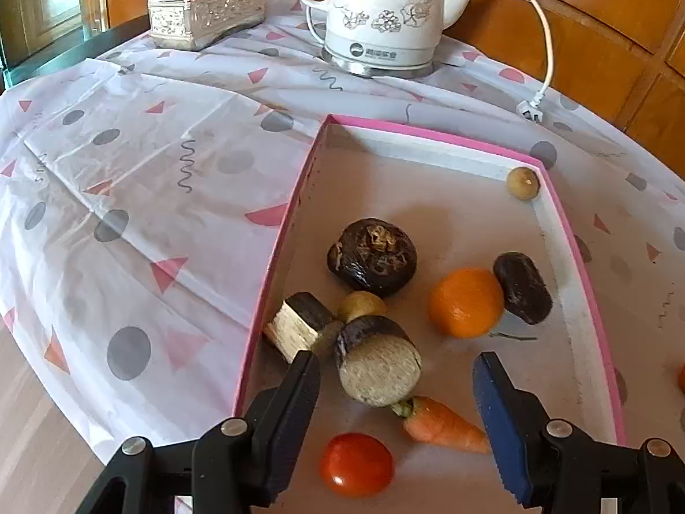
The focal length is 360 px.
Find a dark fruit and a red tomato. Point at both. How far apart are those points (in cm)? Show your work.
Dark fruit: pixel (522, 288), depth ~ 18.6 cm
Red tomato: pixel (356, 465), depth ~ 12.4 cm
Difference in the image plane ~ 10.8 cm
Depth difference = 18.6 - 12.4 = 6.2 cm
Total distance = sqrt(difference in the image plane**2 + depth difference**2) = sqrt(10.8**2 + 6.2**2) = 12.5 cm
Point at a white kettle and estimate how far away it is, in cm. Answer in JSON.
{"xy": [383, 7], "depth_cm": 31.7}
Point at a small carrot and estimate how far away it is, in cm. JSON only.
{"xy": [443, 425], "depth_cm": 14.4}
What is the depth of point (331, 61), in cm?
38.8
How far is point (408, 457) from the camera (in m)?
0.150
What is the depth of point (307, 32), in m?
0.445
